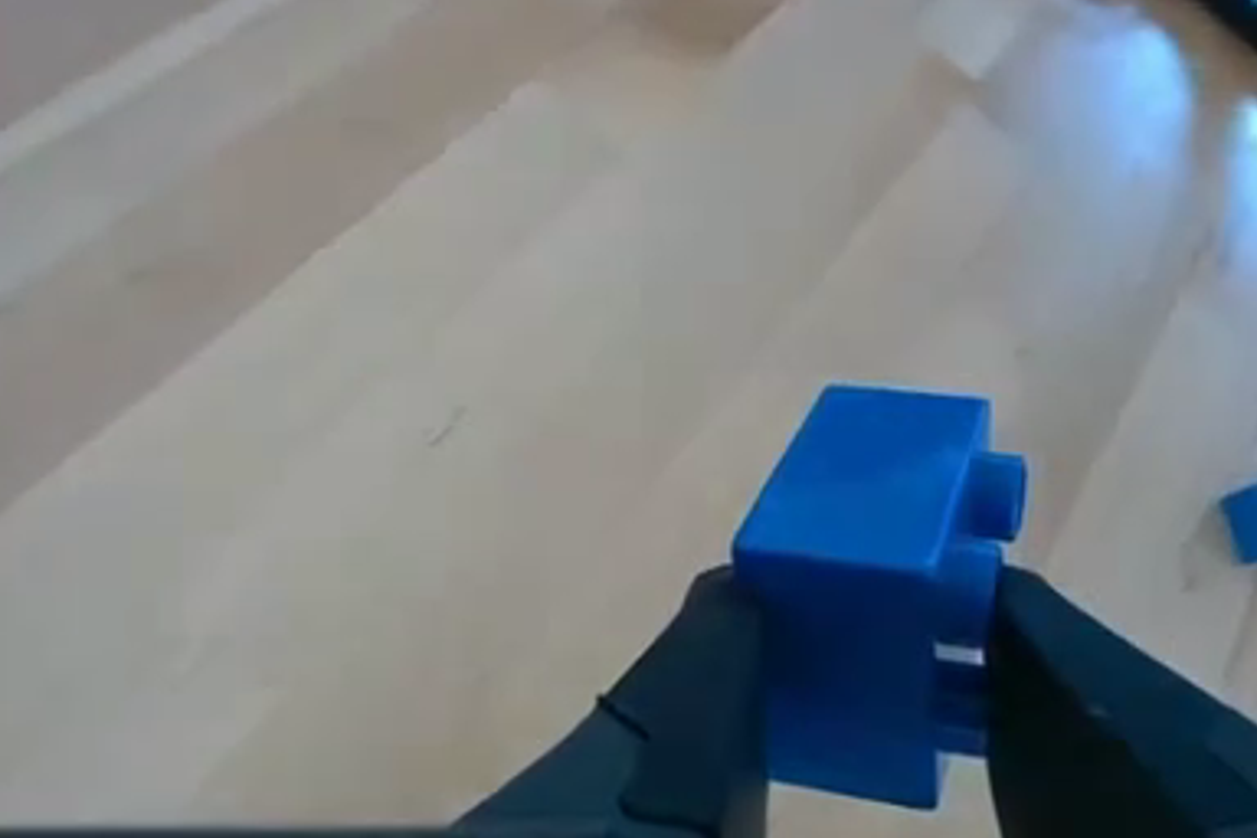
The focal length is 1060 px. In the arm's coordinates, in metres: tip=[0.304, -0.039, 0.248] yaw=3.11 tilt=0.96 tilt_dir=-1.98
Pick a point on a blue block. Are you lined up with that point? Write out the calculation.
Blue block: at (885, 509)
Spot straight below the gripper: (866, 634)
Error right in the image ~ 0.000 m
Error up in the image ~ 0.012 m
Image right, in the arm's axes = (cos(yaw), sin(yaw)) = (cos(3.11), sin(3.11)) = (-1.000, 0.032)
Image up, in the arm's axes = (-sin(yaw), cos(yaw)) = (-0.032, -1.000)
Move = error right * image right + error up * image up = 0.000 * (-1.000, 0.032) + 0.012 * (-0.032, -1.000) = (0.000, -0.012) m
Target = tip + move = (0.304, -0.039) + (0.000, -0.012) = (0.304, -0.051) m
Length of the move = sqrt(0.000**2 + (-0.012)**2) = 0.012 m
Lined up (within 0.02 m)? 0.012 < 0.02, so yes
